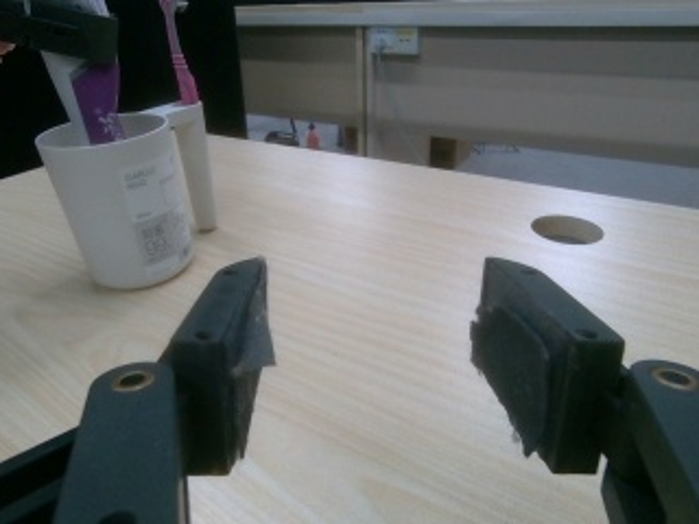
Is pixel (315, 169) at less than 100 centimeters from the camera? Yes.
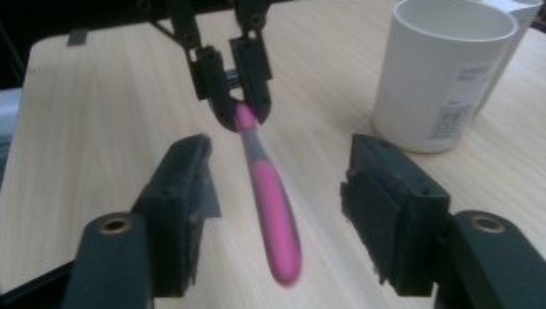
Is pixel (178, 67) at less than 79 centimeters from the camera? Yes.
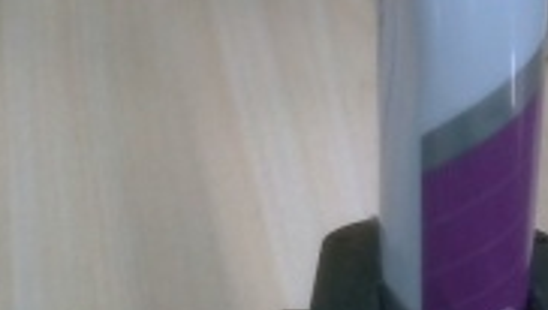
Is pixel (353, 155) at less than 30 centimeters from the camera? Yes.
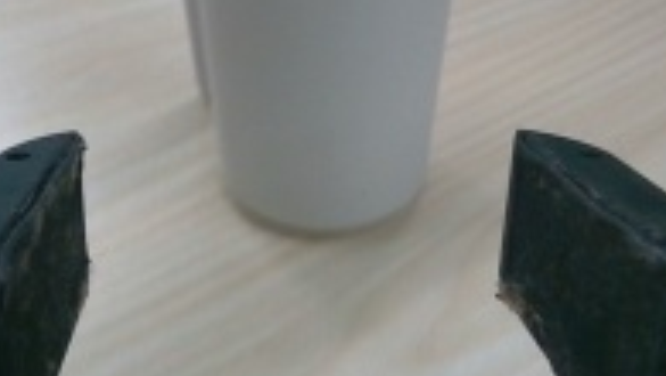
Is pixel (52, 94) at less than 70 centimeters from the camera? Yes.
